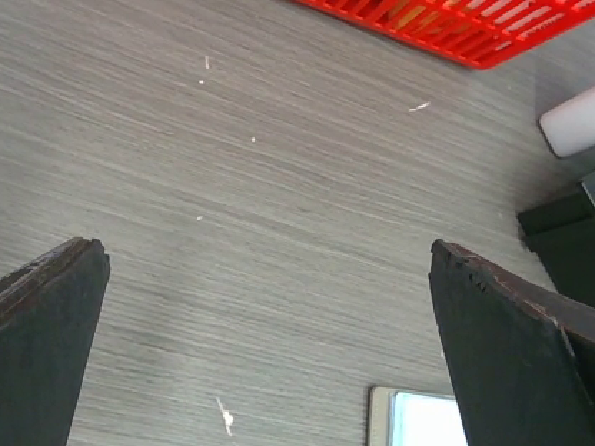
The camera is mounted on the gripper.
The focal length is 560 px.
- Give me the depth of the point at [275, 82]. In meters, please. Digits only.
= 0.419
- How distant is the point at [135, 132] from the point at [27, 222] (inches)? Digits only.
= 3.5
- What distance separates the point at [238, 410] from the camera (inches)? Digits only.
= 13.8
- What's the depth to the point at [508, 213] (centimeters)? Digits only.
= 48.0
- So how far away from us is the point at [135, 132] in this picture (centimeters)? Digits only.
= 36.7
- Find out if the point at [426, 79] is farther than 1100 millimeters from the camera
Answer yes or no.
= no
